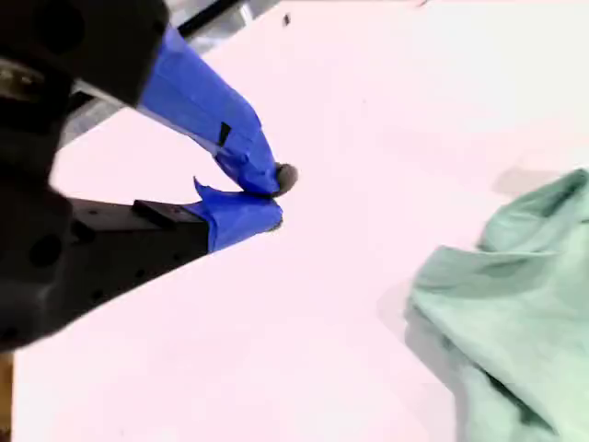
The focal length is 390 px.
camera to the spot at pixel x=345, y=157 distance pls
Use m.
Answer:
0.373 metres
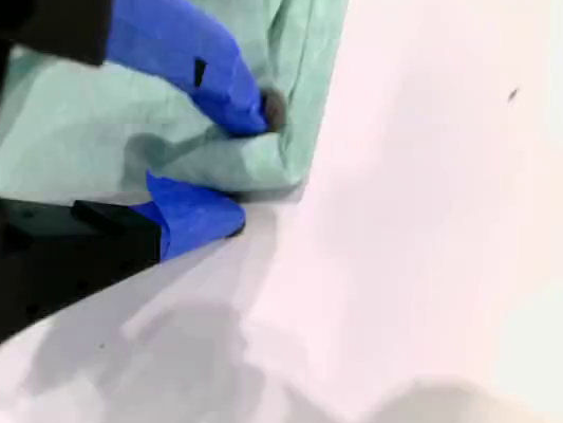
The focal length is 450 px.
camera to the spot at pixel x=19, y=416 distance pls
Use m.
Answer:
0.172 metres
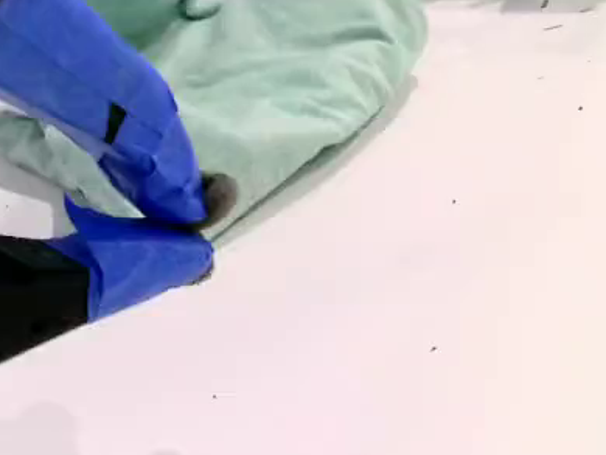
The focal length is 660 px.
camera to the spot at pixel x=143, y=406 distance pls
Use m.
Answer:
0.164 metres
